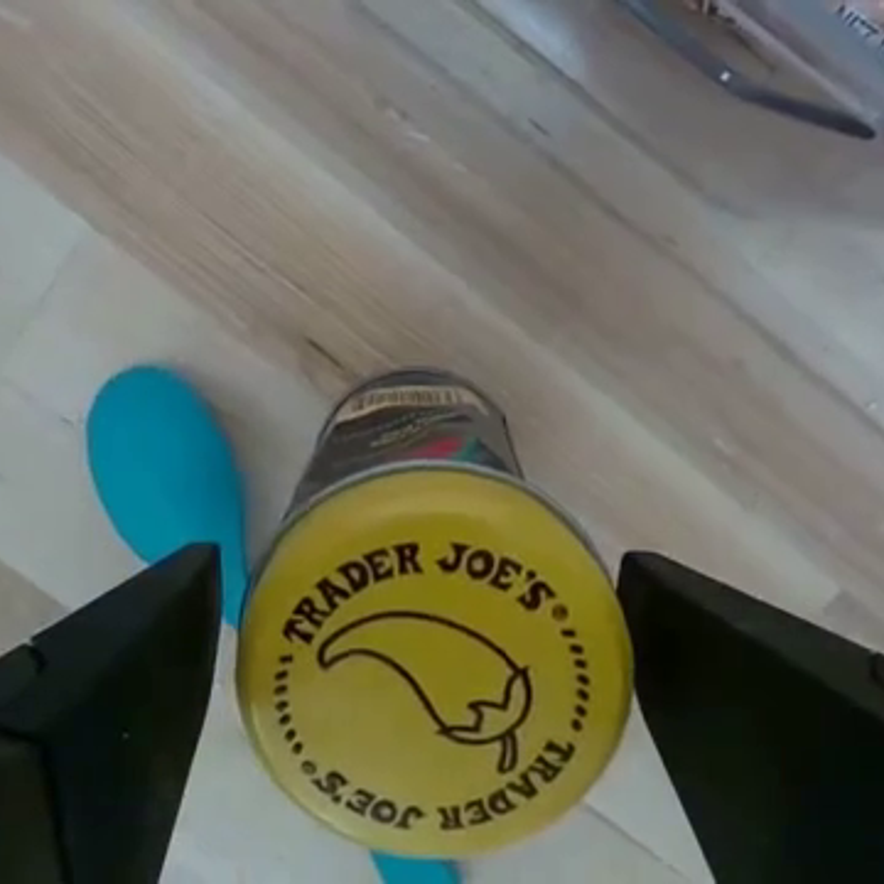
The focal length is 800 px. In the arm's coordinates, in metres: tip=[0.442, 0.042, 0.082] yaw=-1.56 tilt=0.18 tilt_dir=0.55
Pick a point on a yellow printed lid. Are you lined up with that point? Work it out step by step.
Yellow printed lid: pixel (438, 661)
Spot straight below the gripper: (427, 582)
Error right in the picture: about 0.001 m
Error up in the picture: about 0.001 m
Picture right, in the arm's axes = (cos(yaw), sin(yaw)) = (cos(-1.56), sin(-1.56)) = (0.011, -1.000)
Picture up, in the arm's axes = (-sin(yaw), cos(yaw)) = (1.000, 0.011)
Move = error right * picture right + error up * picture up = 0.001 * (0.011, -1.000) + 0.001 * (1.000, 0.011) = (0.001, -0.001) m
Target = tip + move = (0.442, 0.042) + (0.001, -0.001) = (0.443, 0.041) m
Length of the move = sqrt(0.001^2 + (-0.001)^2) = 0.001 m
Lined up (within 0.02 m)? 0.001 < 0.02, so yes
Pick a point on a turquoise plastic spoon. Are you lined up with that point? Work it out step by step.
Turquoise plastic spoon: pixel (165, 480)
Spot straight below the gripper: (427, 582)
Error right in the picture: about -0.062 m
Error up in the picture: about -0.007 m, ignoring height (the point only appears above the landing spot because of the viewpoint)
Picture right, in the arm's axes = (cos(yaw), sin(yaw)) = (cos(-1.56), sin(-1.56)) = (0.011, -1.000)
Picture up, in the arm's axes = (-sin(yaw), cos(yaw)) = (1.000, 0.011)
Move = error right * picture right + error up * picture up = -0.062 * (0.011, -1.000) + (-0.007) * (1.000, 0.011) = (-0.008, 0.062) m
Target = tip + move = (0.442, 0.042) + (-0.008, 0.062) = (0.434, 0.104) m
Length of the move = sqrt((-0.008)^2 + 0.062^2) = 0.063 m
Lined up (within 0.02 m)? 0.063 >= 0.02, so no
